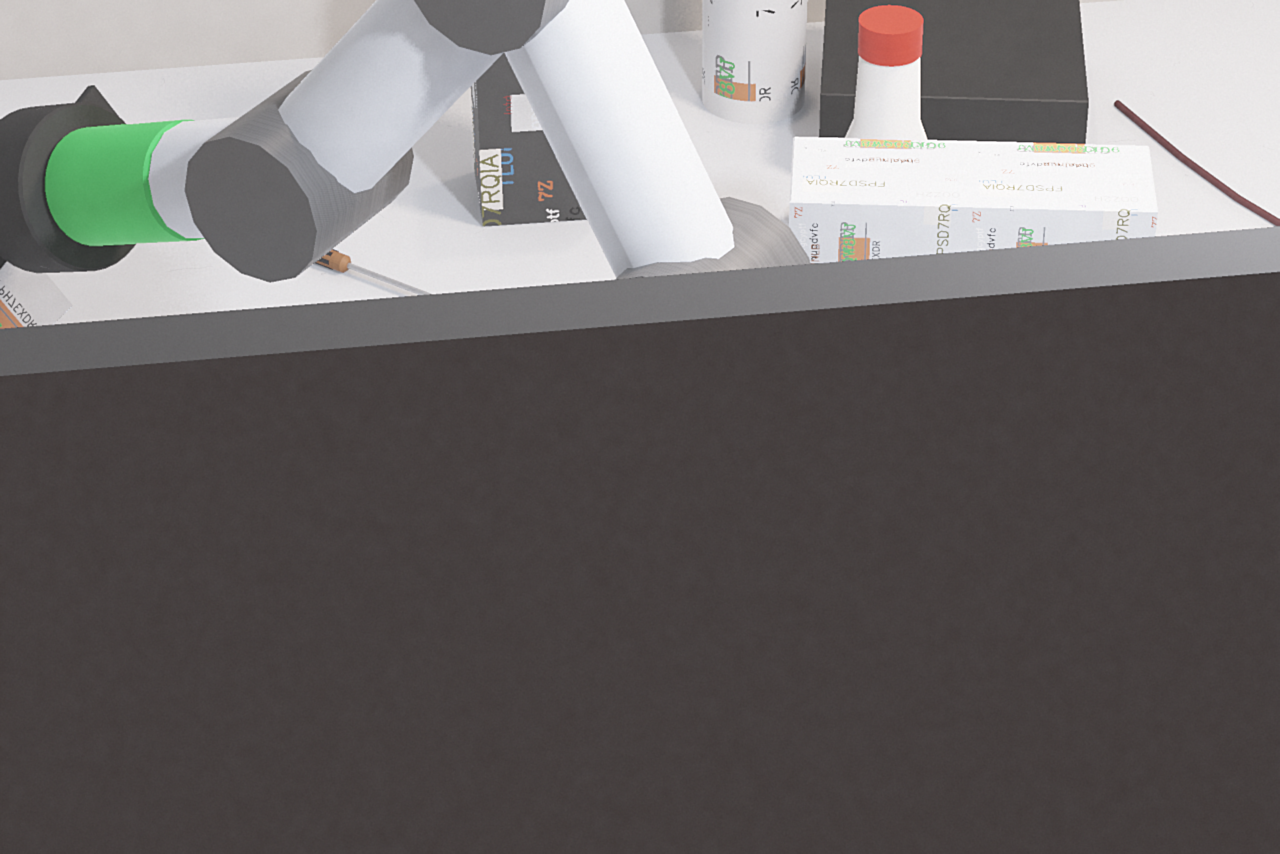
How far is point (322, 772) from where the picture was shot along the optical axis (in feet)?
2.501

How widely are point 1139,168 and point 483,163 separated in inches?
19.18

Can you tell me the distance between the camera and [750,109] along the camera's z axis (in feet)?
6.119

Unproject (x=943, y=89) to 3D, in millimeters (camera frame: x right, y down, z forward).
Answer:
(173, -192, 1777)

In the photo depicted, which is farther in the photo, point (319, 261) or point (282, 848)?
point (319, 261)

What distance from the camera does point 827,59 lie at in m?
1.809

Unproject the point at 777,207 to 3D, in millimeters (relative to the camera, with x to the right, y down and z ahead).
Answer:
(79, -126, 1787)

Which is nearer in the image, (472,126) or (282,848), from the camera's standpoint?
(282,848)

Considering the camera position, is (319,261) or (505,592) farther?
(319,261)

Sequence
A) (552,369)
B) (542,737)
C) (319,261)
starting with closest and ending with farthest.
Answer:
(552,369) → (542,737) → (319,261)

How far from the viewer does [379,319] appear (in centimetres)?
70.6

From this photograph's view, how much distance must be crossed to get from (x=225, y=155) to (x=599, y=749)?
614 mm

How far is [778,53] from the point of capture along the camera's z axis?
1.847 meters

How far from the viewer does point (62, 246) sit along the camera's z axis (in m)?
1.449

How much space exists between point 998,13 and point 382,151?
63.6 centimetres

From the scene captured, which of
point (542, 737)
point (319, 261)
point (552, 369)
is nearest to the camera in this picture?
point (552, 369)

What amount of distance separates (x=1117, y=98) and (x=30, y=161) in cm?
73.6

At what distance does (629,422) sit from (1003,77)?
110.9cm

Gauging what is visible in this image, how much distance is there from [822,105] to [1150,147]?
0.208 meters

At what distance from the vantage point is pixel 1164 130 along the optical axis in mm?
1859

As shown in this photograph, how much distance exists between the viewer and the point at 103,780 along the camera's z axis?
2.474 ft

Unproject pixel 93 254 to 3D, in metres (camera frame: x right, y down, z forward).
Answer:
(-0.256, -0.081, 1.462)

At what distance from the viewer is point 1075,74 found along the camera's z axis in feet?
5.875
